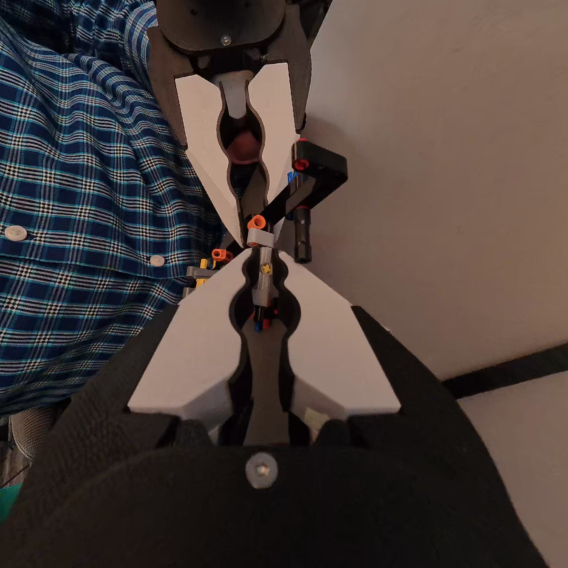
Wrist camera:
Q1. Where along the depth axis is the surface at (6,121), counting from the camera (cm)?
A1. Approximately 15.1 centimeters.

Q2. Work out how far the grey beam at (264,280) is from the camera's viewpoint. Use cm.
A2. 13.7 centimeters, roughly.

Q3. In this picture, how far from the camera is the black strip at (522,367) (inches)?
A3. The depth is 4.4 inches.

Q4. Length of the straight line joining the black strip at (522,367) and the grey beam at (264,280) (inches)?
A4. 4.3 inches

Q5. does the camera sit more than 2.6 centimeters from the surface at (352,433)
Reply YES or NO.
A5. YES.

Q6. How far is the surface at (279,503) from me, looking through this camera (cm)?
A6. 4.6 centimeters or so.

